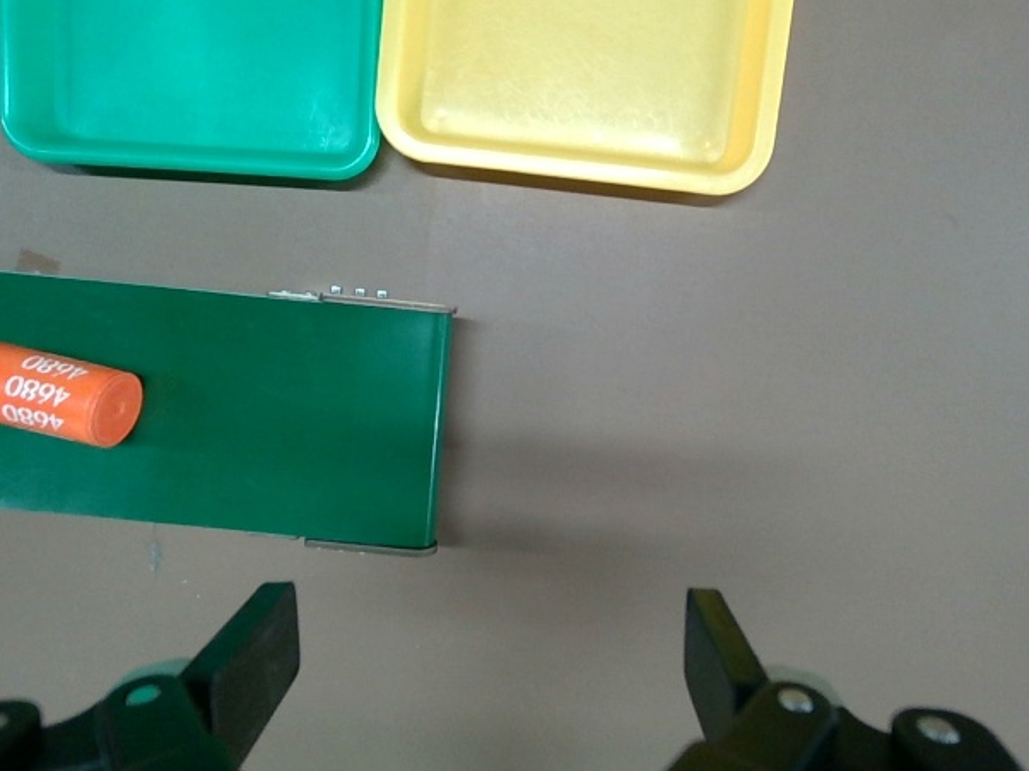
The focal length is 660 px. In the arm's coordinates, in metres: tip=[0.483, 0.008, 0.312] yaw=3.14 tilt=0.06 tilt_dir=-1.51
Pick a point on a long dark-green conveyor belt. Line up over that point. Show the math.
Long dark-green conveyor belt: pixel (248, 414)
Where the gripper would land: (523, 419)
Error right in the picture ≈ -0.169 m
Error up in the picture ≈ 0.016 m
Picture right, in the arm's axes = (cos(yaw), sin(yaw)) = (cos(3.14), sin(3.14)) = (-1.000, 0.002)
Picture up, in the arm's axes = (-sin(yaw), cos(yaw)) = (-0.002, -1.000)
Move = error right * picture right + error up * picture up = -0.169 * (-1.000, 0.002) + 0.016 * (-0.002, -1.000) = (0.169, -0.016) m
Goal = tip + move = (0.483, 0.008) + (0.169, -0.016) = (0.652, -0.008) m
Distance to move = sqrt(0.169^2 + (-0.016)^2) = 0.170 m
Lined up already (within 0.02 m)? 0.170 >= 0.02, so no
